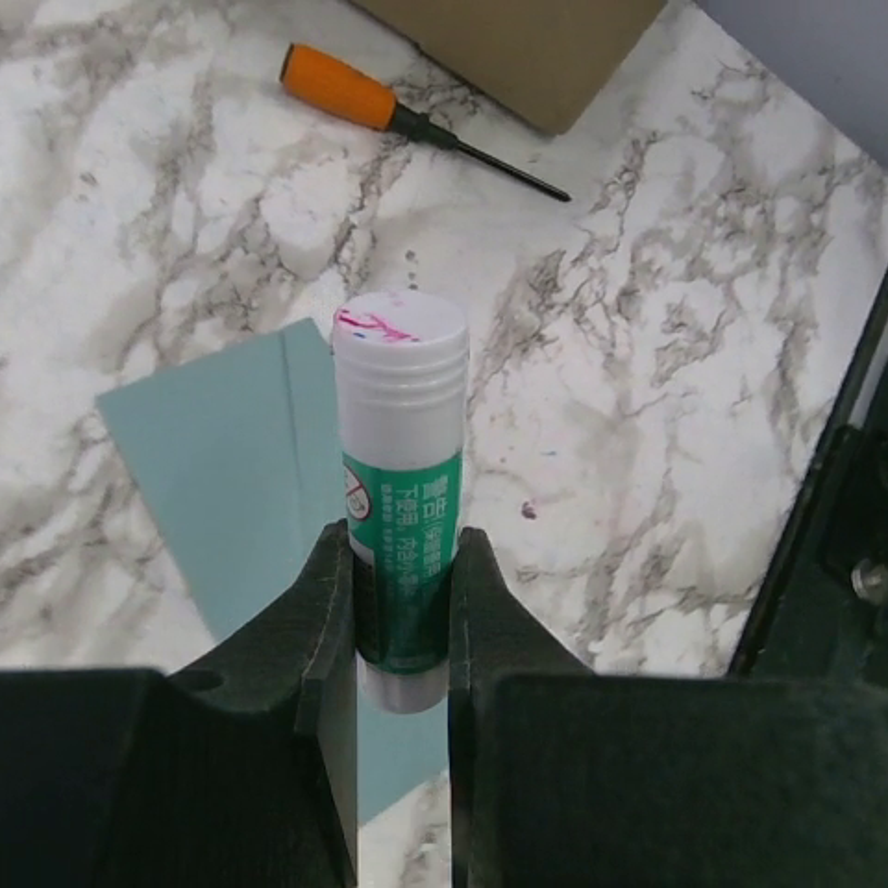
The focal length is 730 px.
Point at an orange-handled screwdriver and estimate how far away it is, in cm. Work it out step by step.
Position in the image: (319, 78)
Edges: (283, 61), (563, 201)
Size in pixels = √((563 - 283)² + (201 - 61)²) = 313 px
Actual size ≈ 18.4 cm
Depth = focal length · actual size / size in pixels = 730 · 18.4 / 313 = 42.9 cm
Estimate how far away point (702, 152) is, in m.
0.53
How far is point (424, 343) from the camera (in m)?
0.10
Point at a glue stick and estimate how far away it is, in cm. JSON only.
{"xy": [400, 343], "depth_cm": 10.1}
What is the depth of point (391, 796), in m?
0.32
